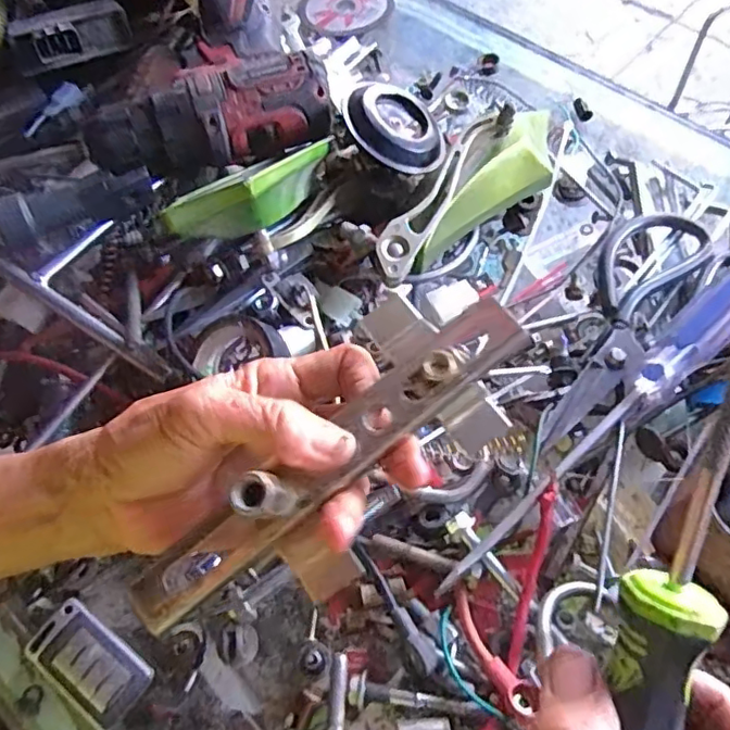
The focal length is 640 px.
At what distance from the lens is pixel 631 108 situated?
463 mm

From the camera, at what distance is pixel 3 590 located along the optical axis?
323 mm

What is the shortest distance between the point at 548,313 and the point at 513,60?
0.233m

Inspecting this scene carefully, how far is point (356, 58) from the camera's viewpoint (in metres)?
0.485

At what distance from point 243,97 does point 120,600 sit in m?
0.286

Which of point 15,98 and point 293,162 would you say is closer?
point 293,162

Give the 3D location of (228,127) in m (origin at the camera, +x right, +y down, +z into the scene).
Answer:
(-0.079, -0.138, 0.367)

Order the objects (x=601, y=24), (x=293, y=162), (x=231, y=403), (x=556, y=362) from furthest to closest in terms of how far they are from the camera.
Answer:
(x=601, y=24)
(x=556, y=362)
(x=293, y=162)
(x=231, y=403)

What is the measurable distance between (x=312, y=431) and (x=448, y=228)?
184 mm

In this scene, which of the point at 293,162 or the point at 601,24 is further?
the point at 601,24

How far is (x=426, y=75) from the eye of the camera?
48.5 centimetres

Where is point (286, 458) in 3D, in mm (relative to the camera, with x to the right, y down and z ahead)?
(-29, 34, 233)

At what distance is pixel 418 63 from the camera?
49.3 cm

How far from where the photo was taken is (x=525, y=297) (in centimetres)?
39.0

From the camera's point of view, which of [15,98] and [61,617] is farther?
[15,98]

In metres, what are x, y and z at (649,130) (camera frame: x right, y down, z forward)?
(0.202, -0.167, 0.457)

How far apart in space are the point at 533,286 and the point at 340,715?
0.258m

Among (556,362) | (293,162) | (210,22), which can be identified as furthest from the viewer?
(210,22)

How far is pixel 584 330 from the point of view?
1.250ft

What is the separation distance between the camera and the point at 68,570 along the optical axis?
0.318 m

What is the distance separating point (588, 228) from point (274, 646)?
1.025ft

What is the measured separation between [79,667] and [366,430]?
7.38 inches

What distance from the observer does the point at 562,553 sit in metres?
0.318
